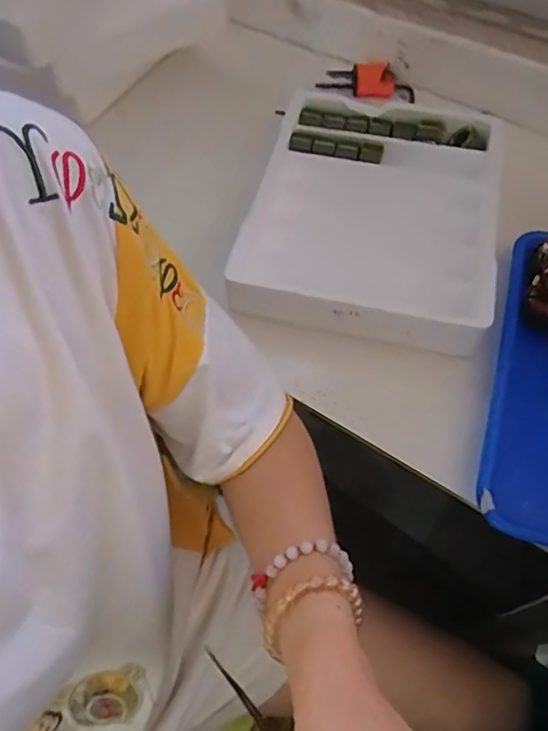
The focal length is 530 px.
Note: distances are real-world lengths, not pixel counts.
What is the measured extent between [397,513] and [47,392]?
78.3 cm

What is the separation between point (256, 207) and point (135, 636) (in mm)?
418

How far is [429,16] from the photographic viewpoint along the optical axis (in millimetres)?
729

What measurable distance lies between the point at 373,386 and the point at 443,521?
14.84 inches

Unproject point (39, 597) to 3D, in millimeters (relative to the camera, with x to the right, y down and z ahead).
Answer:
(-119, 118, 269)

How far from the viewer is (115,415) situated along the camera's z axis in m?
0.269

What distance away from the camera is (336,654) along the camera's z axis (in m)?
0.230

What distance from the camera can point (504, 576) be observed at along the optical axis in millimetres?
807

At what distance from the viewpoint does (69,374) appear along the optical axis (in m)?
0.235

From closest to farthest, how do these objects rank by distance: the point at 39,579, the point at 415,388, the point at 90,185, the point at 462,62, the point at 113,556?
the point at 90,185, the point at 39,579, the point at 113,556, the point at 415,388, the point at 462,62

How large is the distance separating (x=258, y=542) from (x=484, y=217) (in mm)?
435

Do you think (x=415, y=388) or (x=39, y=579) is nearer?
(x=39, y=579)

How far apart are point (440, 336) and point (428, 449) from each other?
183 mm

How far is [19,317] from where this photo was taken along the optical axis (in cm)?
21.5

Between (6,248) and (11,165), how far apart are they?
3.3 centimetres

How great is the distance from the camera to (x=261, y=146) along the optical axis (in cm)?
74.6

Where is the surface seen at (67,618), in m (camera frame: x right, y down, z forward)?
(-0.115, 0.141, 0.295)

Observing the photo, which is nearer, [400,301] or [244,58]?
[400,301]

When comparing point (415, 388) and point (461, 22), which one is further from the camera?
point (461, 22)

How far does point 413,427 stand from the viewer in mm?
624

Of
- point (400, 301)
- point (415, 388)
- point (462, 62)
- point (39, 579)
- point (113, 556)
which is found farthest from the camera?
point (462, 62)

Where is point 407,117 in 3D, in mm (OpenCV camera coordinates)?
(164, -303, 648)

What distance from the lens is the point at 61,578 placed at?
0.907ft
